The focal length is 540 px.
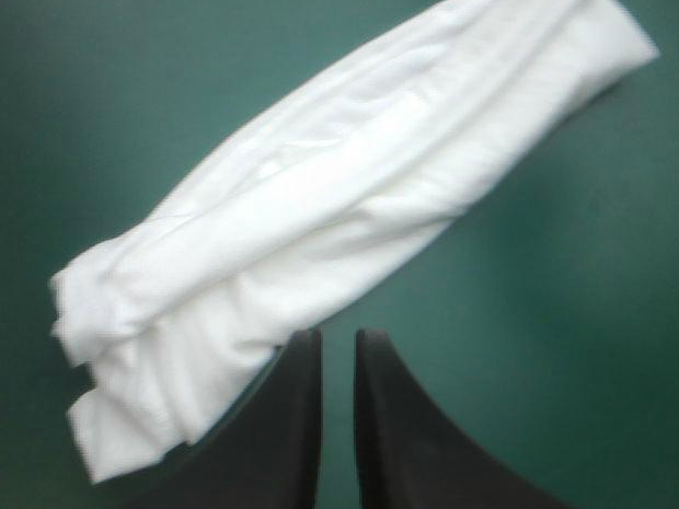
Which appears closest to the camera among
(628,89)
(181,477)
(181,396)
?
(181,477)

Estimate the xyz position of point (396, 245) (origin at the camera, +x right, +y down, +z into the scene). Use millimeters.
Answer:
(40, -6, 372)

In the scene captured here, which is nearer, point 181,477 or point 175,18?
point 181,477

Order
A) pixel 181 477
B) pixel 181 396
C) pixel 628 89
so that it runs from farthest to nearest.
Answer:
pixel 628 89 → pixel 181 396 → pixel 181 477

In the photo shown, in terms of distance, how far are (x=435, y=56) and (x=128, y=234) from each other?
0.847 feet

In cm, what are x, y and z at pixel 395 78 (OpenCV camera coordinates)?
(4.2, -13.3, 40.1)

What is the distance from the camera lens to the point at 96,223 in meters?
0.348

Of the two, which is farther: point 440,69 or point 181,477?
point 440,69

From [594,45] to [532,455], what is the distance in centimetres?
29.3

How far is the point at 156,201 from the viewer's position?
0.358m

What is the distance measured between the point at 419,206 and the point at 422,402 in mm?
300

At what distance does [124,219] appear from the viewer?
13.85 inches

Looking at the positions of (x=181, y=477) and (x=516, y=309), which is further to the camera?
(x=516, y=309)

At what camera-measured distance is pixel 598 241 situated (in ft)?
1.294

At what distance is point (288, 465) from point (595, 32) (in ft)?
1.407

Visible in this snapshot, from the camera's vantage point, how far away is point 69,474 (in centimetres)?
31.5

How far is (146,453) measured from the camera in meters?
0.324

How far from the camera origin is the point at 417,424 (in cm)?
8.1

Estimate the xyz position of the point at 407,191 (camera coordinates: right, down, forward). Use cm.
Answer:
(4.8, -4.5, 38.1)

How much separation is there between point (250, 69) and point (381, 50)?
10.0 centimetres

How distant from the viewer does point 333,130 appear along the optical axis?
1.253ft

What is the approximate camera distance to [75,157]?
35.6cm

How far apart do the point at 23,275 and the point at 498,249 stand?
309 mm
